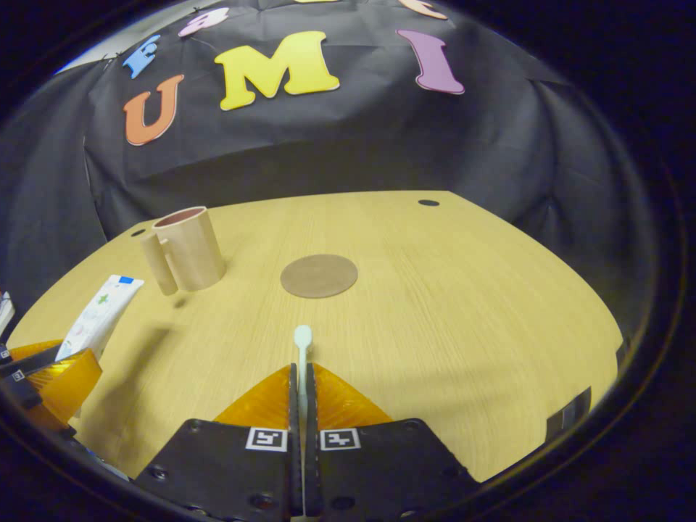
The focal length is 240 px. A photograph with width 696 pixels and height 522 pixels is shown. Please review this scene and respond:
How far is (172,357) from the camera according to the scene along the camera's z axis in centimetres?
15.9

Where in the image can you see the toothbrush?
[302,355]

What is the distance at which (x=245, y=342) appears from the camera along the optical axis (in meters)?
0.189

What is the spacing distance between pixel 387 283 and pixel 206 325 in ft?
0.699

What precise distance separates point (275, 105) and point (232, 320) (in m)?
0.652

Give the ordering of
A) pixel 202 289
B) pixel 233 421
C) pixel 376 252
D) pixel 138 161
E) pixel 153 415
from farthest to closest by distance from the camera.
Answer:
pixel 138 161 > pixel 376 252 > pixel 202 289 > pixel 153 415 > pixel 233 421

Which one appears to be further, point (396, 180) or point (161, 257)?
point (396, 180)

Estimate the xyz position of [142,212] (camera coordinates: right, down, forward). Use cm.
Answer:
(-78.5, -23.3, 61.9)

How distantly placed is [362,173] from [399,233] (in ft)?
1.052

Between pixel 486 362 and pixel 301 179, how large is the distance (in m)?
0.646

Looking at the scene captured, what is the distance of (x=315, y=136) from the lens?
55.4 cm

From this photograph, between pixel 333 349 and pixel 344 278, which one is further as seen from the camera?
pixel 344 278

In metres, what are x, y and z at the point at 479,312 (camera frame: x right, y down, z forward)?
(0.146, 0.061, 0.217)

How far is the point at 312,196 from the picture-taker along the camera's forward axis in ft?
2.121

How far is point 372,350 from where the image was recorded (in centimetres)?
18.6

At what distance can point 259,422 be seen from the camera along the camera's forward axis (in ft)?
0.231

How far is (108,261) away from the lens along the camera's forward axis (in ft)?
1.153

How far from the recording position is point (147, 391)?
117 millimetres
